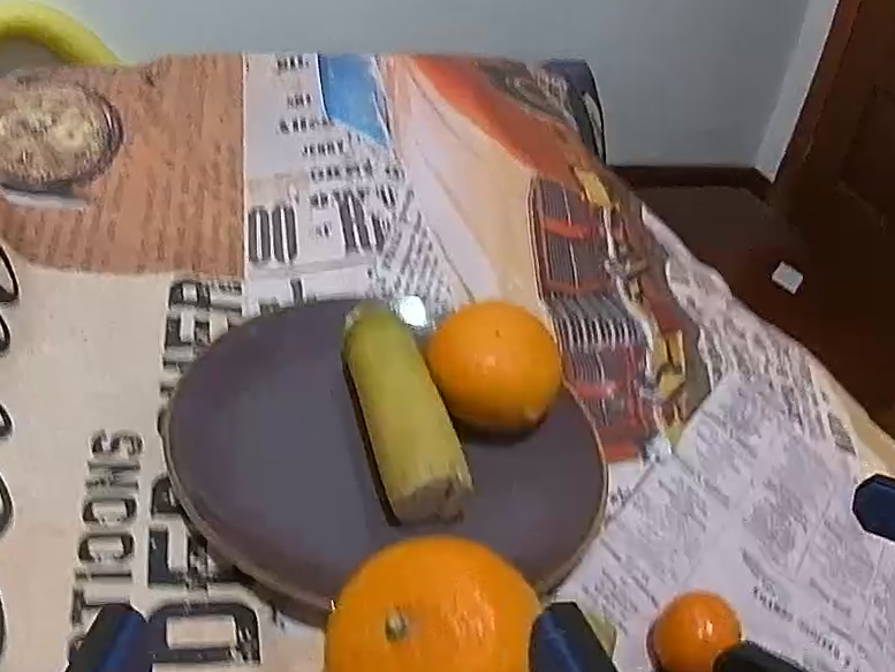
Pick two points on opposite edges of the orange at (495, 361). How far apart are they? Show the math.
Physical size ~ 6.3 cm
Edges: (467, 304), (528, 428)
Apparent size = sqrt((528 - 467)**2 + (428 - 304)**2) = 138 px
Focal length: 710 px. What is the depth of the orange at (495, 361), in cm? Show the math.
Distance from the camera = focal length * physical size / apparent size = 710 * 6.3 / 138 = 32.4 cm
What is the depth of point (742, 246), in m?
1.703
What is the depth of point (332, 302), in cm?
36.6
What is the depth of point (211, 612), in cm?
25.2
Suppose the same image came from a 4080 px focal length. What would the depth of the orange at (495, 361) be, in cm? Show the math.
Distance from the camera = focal length * physical size / apparent size = 4080 * 6.3 / 138 = 186.3 cm
